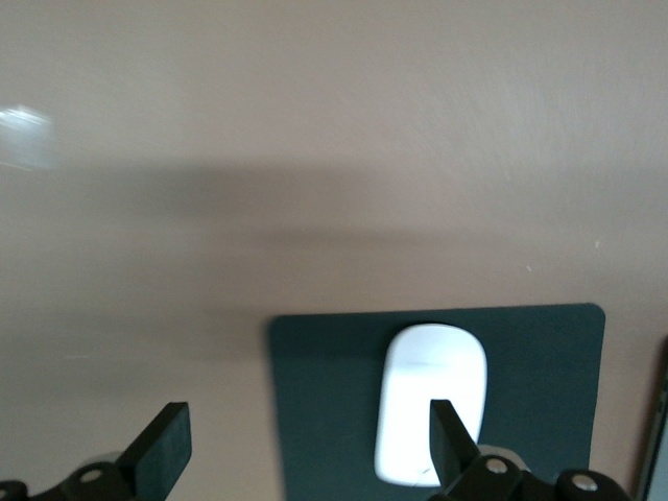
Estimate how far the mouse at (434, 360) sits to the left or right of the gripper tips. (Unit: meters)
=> right 0.068 meters
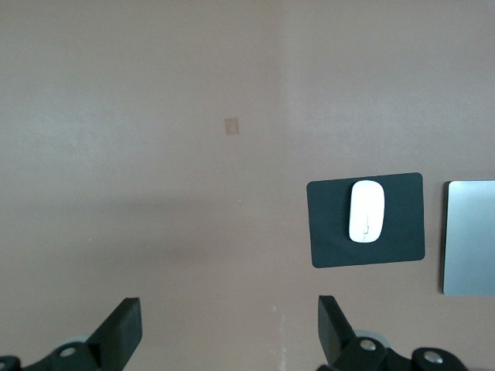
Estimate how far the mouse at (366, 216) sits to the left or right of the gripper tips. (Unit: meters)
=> right 0.217 meters
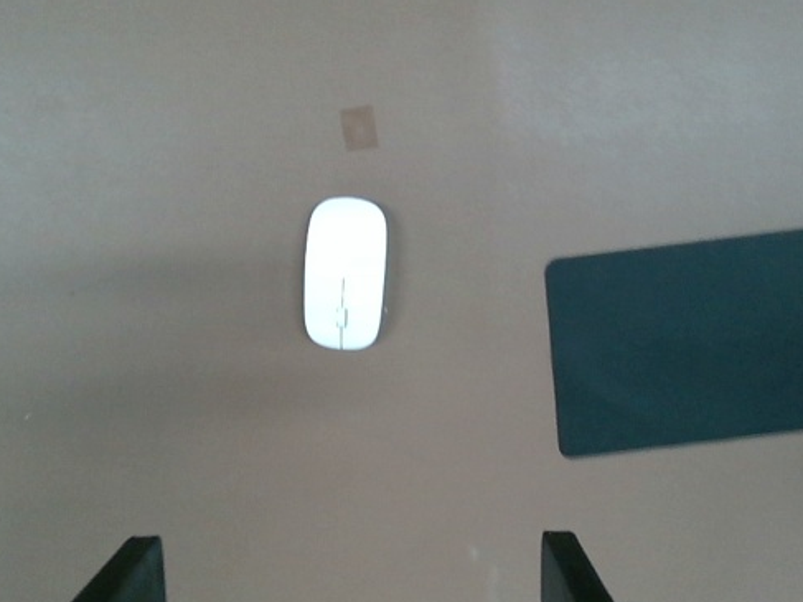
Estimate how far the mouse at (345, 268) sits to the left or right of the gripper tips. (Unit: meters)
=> left 0.027 meters
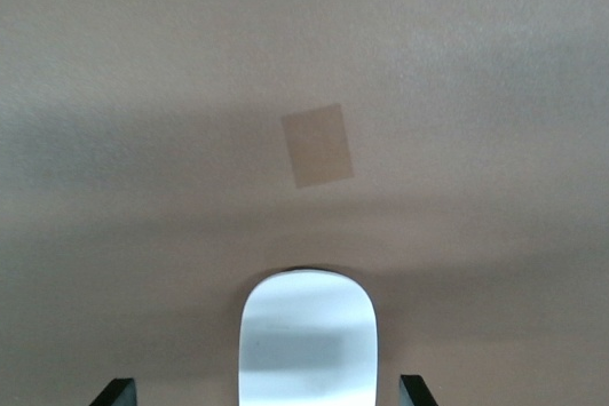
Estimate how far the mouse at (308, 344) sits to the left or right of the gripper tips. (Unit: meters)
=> right 0.015 meters
